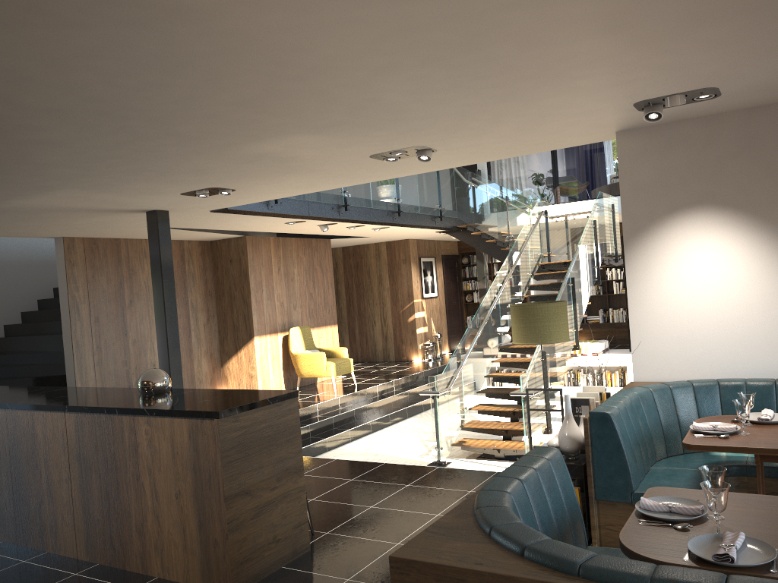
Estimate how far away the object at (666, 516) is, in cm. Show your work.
Opposite edges: (635, 504), (707, 513)
True span: about 28.9 cm
Span in the image = sqrt((707 - 635)^2 + (513 - 504)^2) = 73 px
Focal length: about 670 px
Depth = focal length * true span / span in the image = 670 * 28.9 / 73 = 265.2 cm
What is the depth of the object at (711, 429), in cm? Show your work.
Opposite edges: (689, 428), (740, 428)
True span: about 29.6 cm
Span in the image = 740 - 689 = 51 px
Depth = focal length * true span / span in the image = 670 * 29.6 / 51 = 388.9 cm
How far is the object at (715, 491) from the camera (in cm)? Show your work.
Opposite edges: (702, 465), (716, 520)
True span: about 22.2 cm
Span in the image = sqrt((716 - 702)^2 + (520 - 465)^2) = 57 px
Depth = focal length * true span / span in the image = 670 * 22.2 / 57 = 260.9 cm
